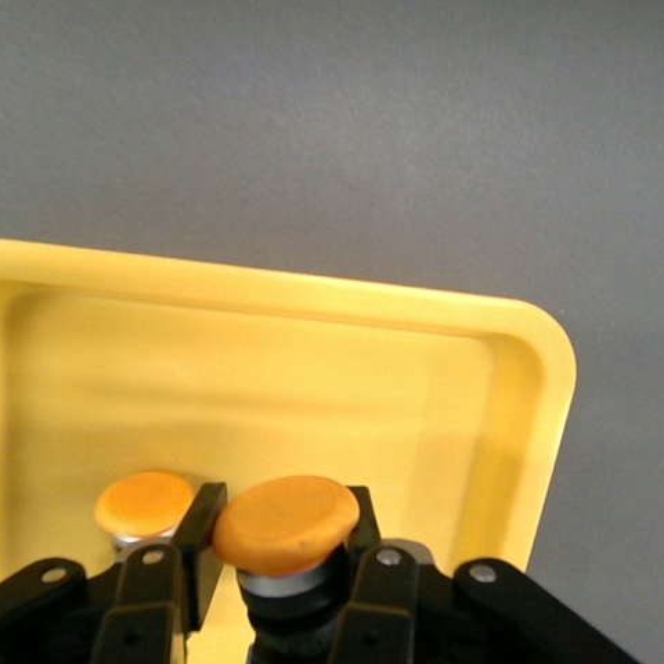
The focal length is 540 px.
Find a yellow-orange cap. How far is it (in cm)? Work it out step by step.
Position in the image: (284, 524)
Endpoints: (213, 546), (357, 505)
Span in pixels = sqrt((357 - 213)^2 + (546 - 505)^2) = 150 px
Actual span: about 3.8 cm
Distance = focal length * actual span / span in pixels = 540 * 3.8 / 150 = 13.7 cm
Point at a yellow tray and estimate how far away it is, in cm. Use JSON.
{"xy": [62, 370], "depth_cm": 23.2}
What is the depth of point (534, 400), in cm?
23.7
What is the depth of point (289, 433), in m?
0.253
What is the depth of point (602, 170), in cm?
24.3
